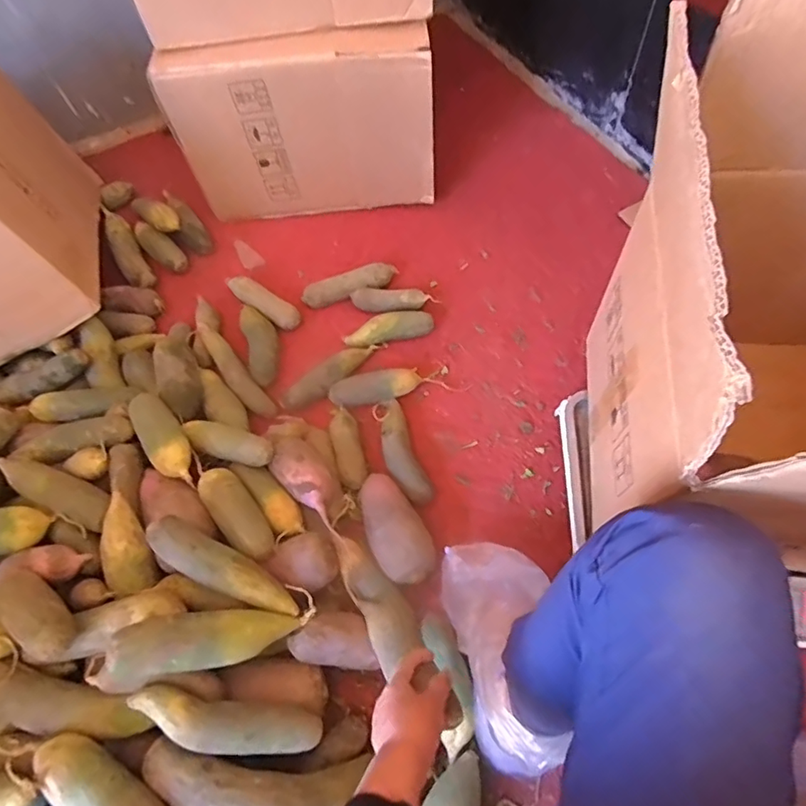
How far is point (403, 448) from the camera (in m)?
0.801
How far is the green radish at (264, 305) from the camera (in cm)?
96.5
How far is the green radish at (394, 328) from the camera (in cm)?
92.3
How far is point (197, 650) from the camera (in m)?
0.591
